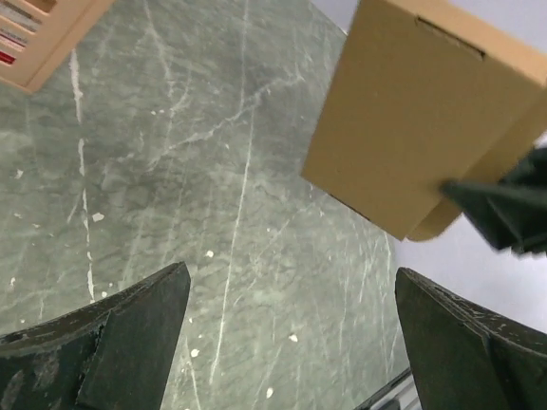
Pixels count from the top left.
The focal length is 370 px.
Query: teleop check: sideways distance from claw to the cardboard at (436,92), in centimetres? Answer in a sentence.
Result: I need to move sideways to line up with the cardboard at (436,92), and the move is 10 centimetres to the right.
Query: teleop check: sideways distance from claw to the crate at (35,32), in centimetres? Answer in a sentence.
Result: I need to move sideways to line up with the crate at (35,32), and the move is 16 centimetres to the left.
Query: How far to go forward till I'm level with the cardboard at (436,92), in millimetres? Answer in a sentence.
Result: The gripper's remaining advance to be level with the cardboard at (436,92) is 163 millimetres.
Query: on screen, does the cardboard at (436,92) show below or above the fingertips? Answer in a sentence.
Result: In the photo, the cardboard at (436,92) is above the fingertips.
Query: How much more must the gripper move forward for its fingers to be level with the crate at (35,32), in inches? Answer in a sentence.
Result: The along-axis distance from the fingertips to the crate at (35,32) works out to 6 inches.
